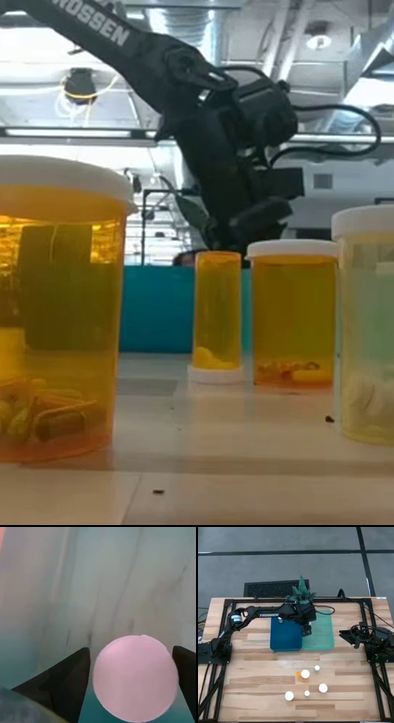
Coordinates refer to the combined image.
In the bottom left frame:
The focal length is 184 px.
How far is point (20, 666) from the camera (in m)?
0.177
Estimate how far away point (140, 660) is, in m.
0.095
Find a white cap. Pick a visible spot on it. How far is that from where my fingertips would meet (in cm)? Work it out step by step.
Where the fingertips would meet: at (130, 655), depth ≈ 11.0 cm
White cap: at (135, 678), depth ≈ 9.6 cm
Forward = object depth - fingertip depth = 9.6 - 11.0 = -1.4 cm
Right of the fingertips ≈ 0.2 cm
Down from the fingertips ≈ 1.0 cm
Distance = sqrt(forward^2 + right^2 + down^2) = sqrt((-1.4)^2 + 0.2^2 + 1.0^2) = 1.7 cm
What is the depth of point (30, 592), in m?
0.185
